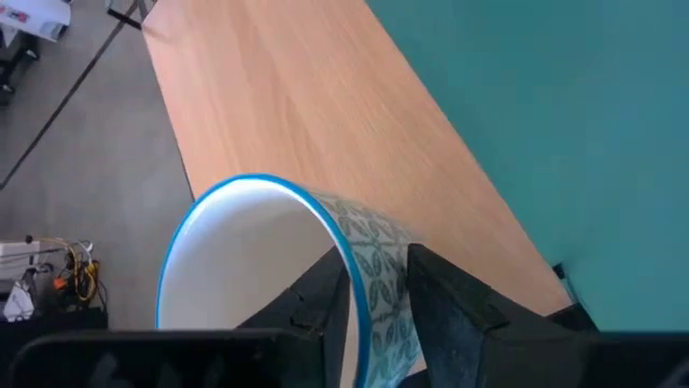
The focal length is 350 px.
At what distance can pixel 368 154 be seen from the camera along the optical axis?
0.657ft

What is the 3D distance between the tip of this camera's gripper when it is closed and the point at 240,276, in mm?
64

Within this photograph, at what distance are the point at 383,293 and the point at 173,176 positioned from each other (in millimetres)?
2083

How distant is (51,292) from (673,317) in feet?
10.80

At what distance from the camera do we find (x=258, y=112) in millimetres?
249

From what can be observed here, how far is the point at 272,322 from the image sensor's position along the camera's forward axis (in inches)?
2.37

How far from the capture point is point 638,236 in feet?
0.81

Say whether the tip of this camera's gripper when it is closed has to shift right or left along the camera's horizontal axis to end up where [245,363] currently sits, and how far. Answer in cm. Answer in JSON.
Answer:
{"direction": "left", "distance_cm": 2.1}

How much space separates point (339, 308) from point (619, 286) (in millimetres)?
266

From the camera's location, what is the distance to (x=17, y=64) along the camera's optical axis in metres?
3.25

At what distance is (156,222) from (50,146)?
1.68 m

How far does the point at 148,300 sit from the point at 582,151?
2.21 meters

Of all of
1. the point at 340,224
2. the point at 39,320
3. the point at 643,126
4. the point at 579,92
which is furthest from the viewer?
the point at 39,320

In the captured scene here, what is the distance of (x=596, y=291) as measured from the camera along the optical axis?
0.26m

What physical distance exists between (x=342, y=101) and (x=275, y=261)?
0.362 ft

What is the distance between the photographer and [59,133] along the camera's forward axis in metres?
2.74

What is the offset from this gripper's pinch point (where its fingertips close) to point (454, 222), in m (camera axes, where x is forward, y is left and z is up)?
(0.061, -0.042, 0.007)

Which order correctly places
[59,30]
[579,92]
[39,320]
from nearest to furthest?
[579,92], [39,320], [59,30]

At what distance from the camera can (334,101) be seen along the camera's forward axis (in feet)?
0.71

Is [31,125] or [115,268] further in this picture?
[31,125]

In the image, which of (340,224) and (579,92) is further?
(579,92)

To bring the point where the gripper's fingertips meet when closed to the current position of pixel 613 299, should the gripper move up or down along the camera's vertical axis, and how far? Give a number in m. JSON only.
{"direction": "down", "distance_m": 0.055}

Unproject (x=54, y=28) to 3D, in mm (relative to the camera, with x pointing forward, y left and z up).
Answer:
(2883, 2449, 1410)

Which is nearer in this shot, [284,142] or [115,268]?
[284,142]

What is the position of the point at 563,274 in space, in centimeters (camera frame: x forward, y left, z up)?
(26.7, -16.7, -5.9)

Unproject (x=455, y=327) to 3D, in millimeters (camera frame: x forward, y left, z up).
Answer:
(70, -22, -26)

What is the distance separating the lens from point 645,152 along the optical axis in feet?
0.82
